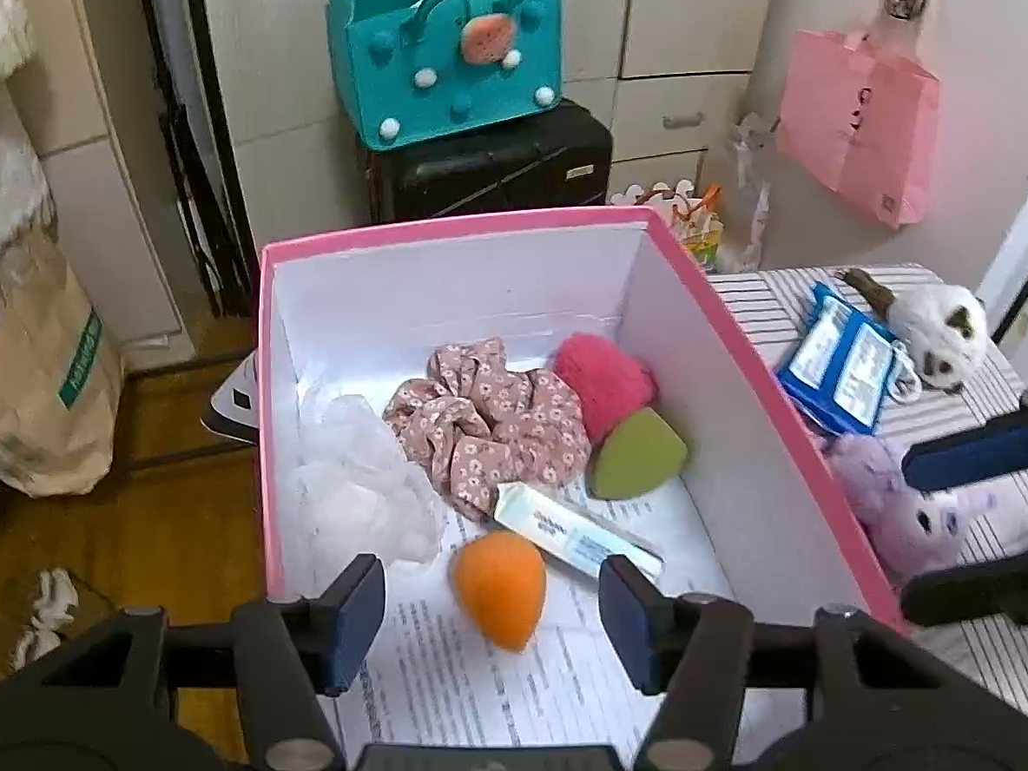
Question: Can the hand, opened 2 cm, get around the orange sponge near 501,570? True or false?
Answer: False

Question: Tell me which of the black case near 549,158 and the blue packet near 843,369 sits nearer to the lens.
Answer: That's the blue packet.

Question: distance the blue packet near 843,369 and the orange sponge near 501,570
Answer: My estimate is 27.3 cm.

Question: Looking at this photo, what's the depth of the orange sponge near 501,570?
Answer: I'd say 26.7 cm.

